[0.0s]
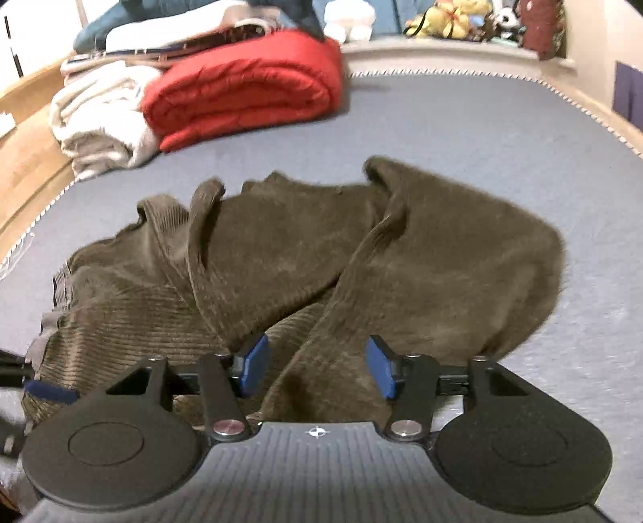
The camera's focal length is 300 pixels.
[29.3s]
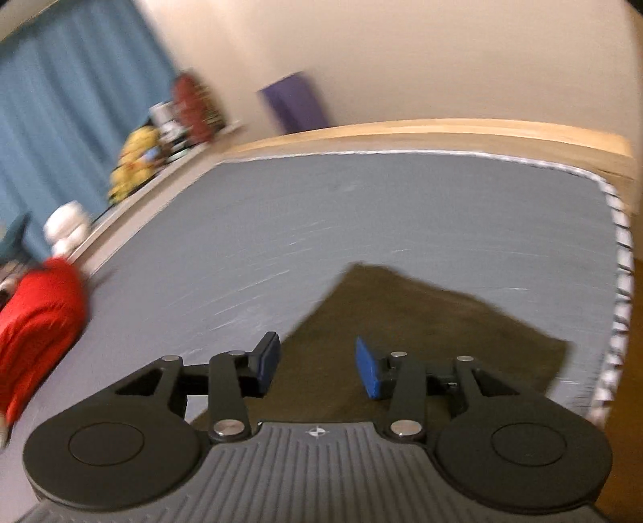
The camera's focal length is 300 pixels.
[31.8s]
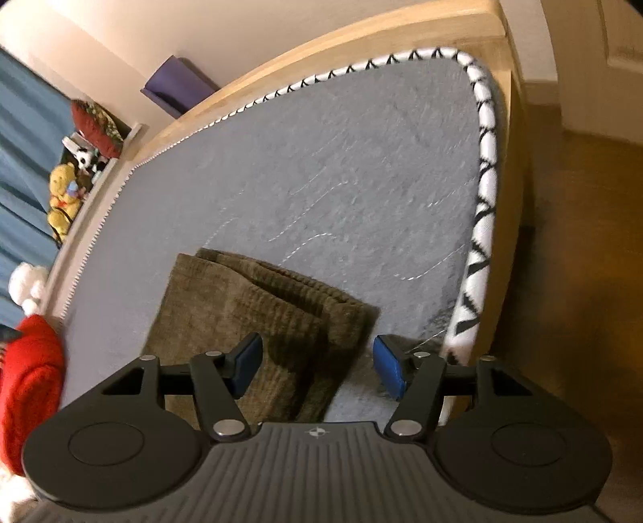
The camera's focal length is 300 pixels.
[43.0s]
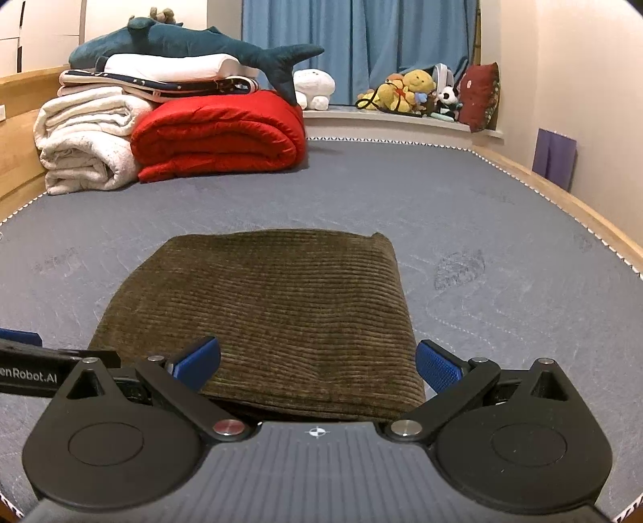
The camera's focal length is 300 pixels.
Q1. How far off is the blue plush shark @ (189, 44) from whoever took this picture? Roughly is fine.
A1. 0.79 meters

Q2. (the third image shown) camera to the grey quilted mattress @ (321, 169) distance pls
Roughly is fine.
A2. 0.27 meters

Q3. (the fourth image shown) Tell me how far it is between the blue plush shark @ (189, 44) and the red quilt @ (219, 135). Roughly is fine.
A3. 0.46 meters

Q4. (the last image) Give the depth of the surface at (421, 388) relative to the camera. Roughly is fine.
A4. 0.23 meters

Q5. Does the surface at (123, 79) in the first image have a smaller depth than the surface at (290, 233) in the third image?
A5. Nope

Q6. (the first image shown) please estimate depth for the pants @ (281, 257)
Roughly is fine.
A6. 0.31 meters

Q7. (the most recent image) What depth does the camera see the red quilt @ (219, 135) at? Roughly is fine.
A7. 0.79 meters

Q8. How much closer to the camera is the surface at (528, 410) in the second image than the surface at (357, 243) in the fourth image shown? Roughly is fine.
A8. 0.31 meters

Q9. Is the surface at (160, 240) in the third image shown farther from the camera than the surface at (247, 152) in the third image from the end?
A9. Nope

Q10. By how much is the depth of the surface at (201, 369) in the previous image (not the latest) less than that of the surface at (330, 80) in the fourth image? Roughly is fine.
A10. 1.17 meters

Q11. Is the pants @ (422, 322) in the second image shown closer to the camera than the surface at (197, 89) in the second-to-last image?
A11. Yep

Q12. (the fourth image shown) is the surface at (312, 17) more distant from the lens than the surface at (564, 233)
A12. Yep

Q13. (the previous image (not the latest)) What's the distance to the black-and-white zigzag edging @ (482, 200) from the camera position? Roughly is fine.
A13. 0.16 meters

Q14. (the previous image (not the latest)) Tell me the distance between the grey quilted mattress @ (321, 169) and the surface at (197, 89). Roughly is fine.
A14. 1.06 meters

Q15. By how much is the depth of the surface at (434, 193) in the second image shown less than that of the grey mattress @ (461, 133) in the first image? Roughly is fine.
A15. 0.11 meters

